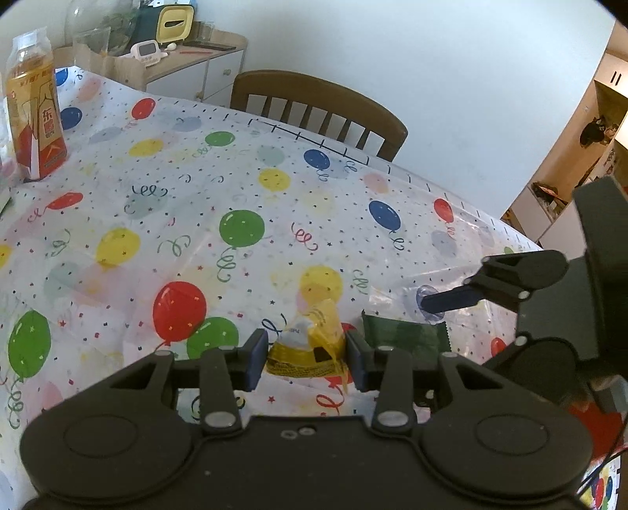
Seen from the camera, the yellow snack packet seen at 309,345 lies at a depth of 135 mm.
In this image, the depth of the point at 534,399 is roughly 54 mm.
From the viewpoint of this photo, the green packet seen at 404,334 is 228 mm away.
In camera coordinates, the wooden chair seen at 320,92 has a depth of 618 mm.
